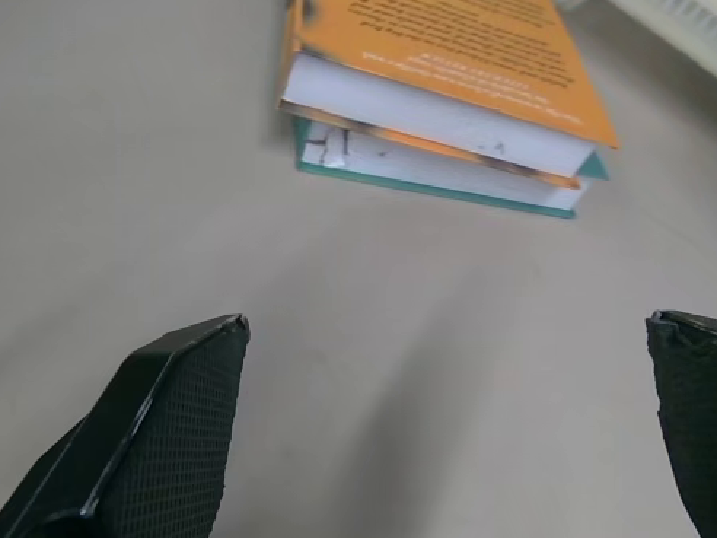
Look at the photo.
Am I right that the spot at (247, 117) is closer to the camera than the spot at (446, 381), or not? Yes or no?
No.
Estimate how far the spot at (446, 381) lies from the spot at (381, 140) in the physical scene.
4.7 in.
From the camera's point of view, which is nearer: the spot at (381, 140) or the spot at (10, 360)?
The spot at (10, 360).
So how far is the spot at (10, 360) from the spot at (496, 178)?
9.2 in.
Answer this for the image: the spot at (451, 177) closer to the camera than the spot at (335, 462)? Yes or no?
No.
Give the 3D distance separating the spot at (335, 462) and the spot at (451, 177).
6.7 in.
